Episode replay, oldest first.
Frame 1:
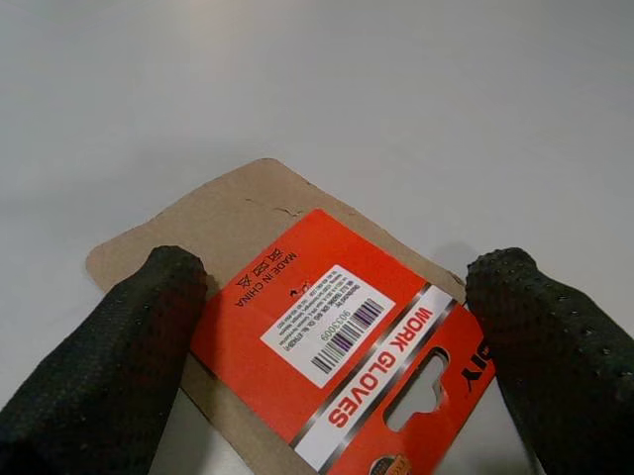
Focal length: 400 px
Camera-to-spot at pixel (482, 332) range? 4.0 inches
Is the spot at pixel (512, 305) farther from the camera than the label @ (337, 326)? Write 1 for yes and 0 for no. 0
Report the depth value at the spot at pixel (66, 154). 5.6 inches
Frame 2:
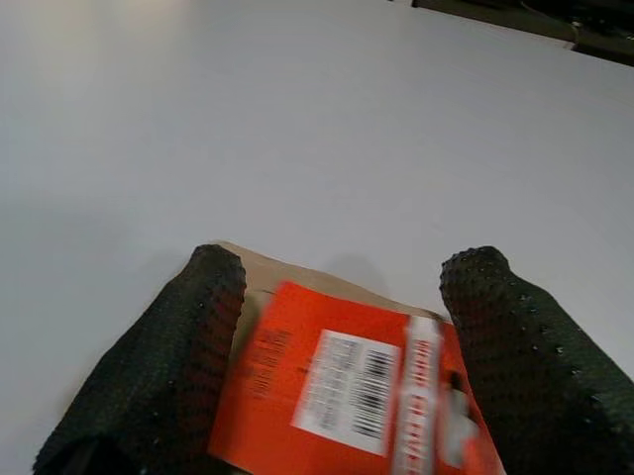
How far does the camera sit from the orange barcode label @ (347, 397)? 3.5 inches
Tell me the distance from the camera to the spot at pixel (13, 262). 4.9 inches
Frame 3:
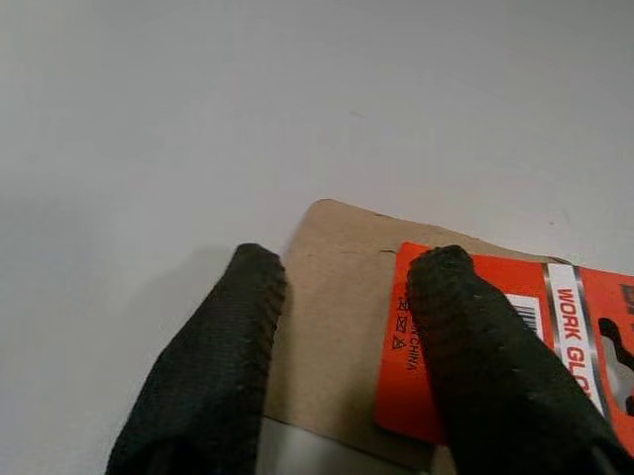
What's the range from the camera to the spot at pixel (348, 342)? 4.0 inches
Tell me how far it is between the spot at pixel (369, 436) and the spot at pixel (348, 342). 0.9 inches
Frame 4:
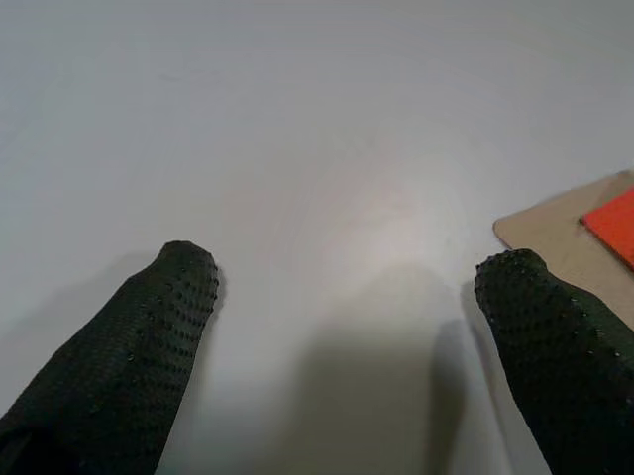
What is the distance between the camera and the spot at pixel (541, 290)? 3.0 inches
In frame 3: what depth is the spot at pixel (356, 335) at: 4.0 inches
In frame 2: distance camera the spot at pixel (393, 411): 3.5 inches
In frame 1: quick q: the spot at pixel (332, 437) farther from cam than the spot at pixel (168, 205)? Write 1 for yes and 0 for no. 0
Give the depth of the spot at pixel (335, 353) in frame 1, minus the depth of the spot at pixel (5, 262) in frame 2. -1.1 inches
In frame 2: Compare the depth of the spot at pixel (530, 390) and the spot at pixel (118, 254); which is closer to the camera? the spot at pixel (530, 390)
